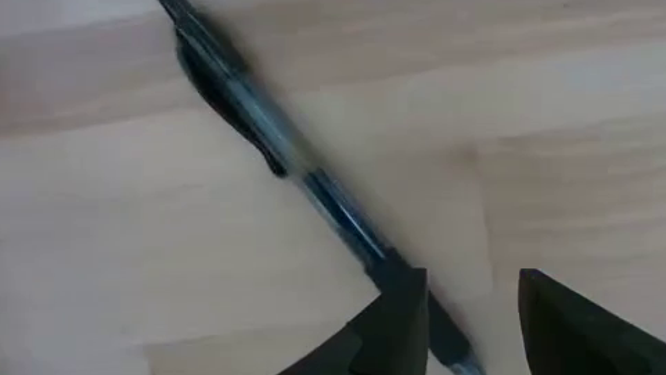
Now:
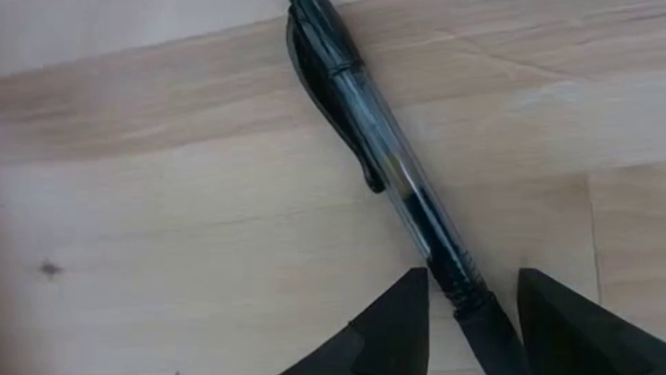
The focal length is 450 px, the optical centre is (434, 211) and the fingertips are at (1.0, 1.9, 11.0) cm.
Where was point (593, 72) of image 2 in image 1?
[473, 59]
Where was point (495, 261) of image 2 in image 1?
[396, 222]
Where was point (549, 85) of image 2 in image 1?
[435, 68]
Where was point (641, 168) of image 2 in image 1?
[523, 138]
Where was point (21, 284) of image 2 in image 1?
out of view
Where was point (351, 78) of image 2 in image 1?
[240, 82]
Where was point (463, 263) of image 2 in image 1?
[368, 233]
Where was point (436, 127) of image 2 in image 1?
[332, 109]
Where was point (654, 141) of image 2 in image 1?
[530, 117]
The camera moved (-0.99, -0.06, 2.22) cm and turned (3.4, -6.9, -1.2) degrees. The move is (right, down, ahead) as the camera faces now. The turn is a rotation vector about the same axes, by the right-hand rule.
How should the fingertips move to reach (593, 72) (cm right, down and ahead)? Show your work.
Match in image 1: (473, 59)
Lens distortion: small
Without the rotation = (473, 59) rotated by (-3.4, 6.9, 1.2) degrees = (530, 87)
Shift in x = 530 - 593 = -63 px
Pixels from centre = 530 - 434 = 96 px
Depth = (focal length * move right - pixels from centre * move ahead) / shift = (450 * (-0.99) - 96 * 2.22) / (-63) = (-445.5 - 213.12) / (-63) = -658.62 / (-63) = 10.5 cm
Right of the camera = (x - centre x) * depth / focal length = (593 - 434) * 10.5 / 450 = 3.7 cm
Down from the camera = (y - centre y) * depth / focal length = (72 - 211) * 10.5 / 450 = -3.2 cm
From the fingertips = (right, down, depth) - fingertips = (3.7, -3.2, 10.5) - (1.0, 1.9, 11.0) = (2.7, -5.1, -0.5) cm
Would closing now pinch that exact spot? no
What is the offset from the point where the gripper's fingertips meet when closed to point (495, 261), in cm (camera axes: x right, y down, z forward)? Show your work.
Match in image 1: (396, 222)
Lens distortion: small
Without the rotation = (396, 222) rotated by (-3.4, 6.9, 1.2) degrees = (450, 249)
Shift in x = 450 - 495 = -45 px
Pixels from centre = 450 - 434 = 16 px
Depth = (focal length * move right - pixels from centre * move ahead) / shift = (450 * (-0.99) - 16 * 2.22) / (-45) = (-445.5 - 35.52) / (-45) = -481.02 / (-45) = 10.7 cm
Right of the camera = (x - centre x) * depth / focal length = (495 - 434) * 10.7 / 450 = 1.5 cm
Down from the camera = (y - centre y) * depth / focal length = (261 - 211) * 10.7 / 450 = 1.2 cm
From the fingertips = (right, down, depth) - fingertips = (1.5, 1.2, 10.7) - (1.0, 1.9, 11.0) = (0.5, -0.7, -0.3) cm
Would closing now pinch that exact spot? yes
